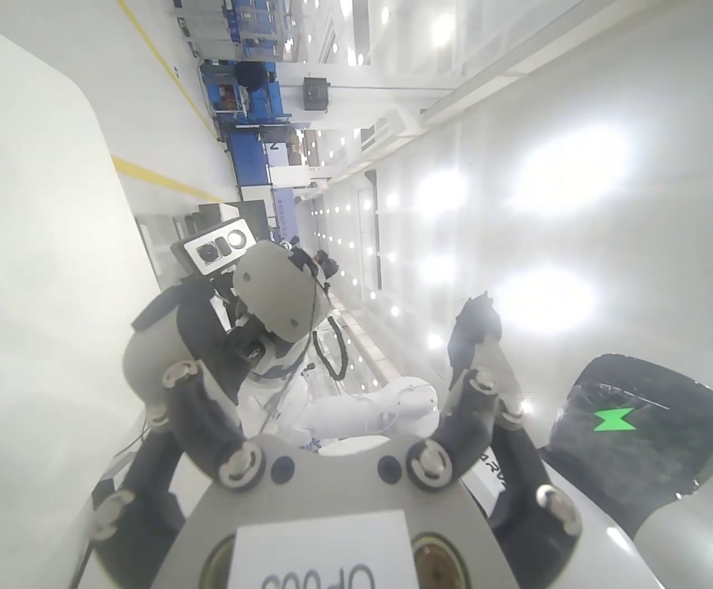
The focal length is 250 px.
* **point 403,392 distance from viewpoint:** 0.6 meters.
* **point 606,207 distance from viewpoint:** 1.8 meters.
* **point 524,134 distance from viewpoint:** 2.3 meters.
